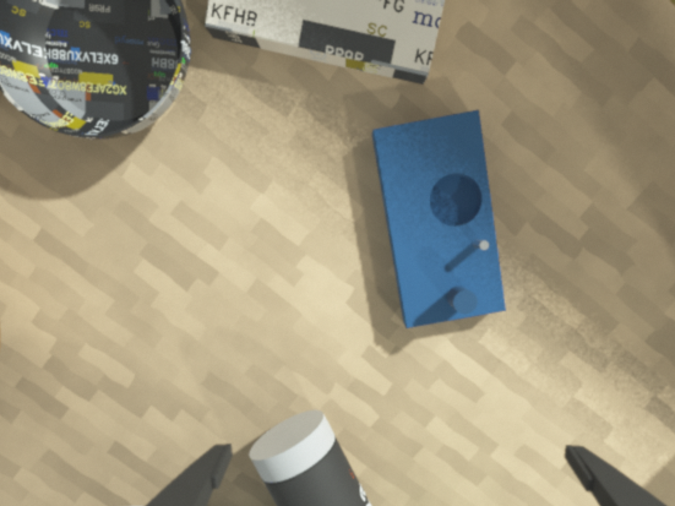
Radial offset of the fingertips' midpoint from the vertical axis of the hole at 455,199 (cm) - 9.7 centimeters
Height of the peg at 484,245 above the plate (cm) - 1.5 centimeters
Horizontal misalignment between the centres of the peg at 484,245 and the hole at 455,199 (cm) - 2.8 centimeters
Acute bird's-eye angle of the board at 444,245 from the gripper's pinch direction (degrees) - 80 degrees
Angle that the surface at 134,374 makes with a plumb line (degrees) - 90 degrees
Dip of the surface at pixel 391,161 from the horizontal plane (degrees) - 0 degrees
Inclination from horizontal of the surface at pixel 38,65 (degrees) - 49 degrees
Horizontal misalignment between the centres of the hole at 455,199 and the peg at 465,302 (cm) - 5.7 centimeters
